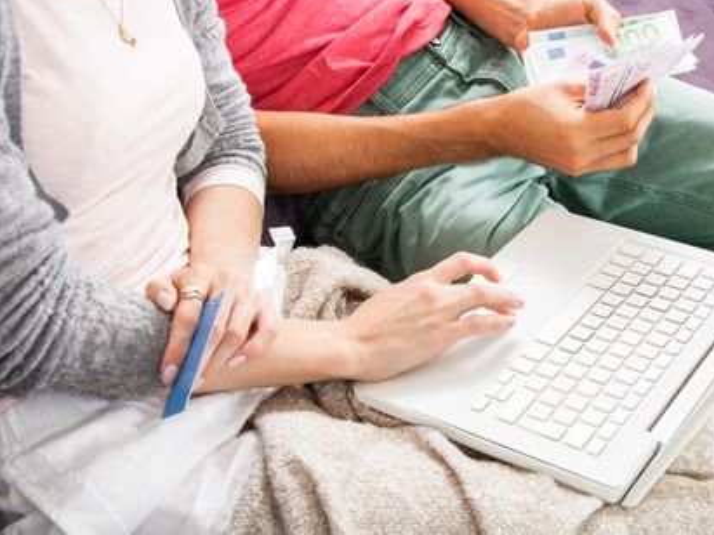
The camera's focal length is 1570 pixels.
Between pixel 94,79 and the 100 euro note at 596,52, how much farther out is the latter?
0.374 m
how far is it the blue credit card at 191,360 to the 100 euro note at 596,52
0.558 m
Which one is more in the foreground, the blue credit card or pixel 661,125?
the blue credit card
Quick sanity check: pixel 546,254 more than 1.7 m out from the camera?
nope
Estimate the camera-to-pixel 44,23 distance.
1.066 m
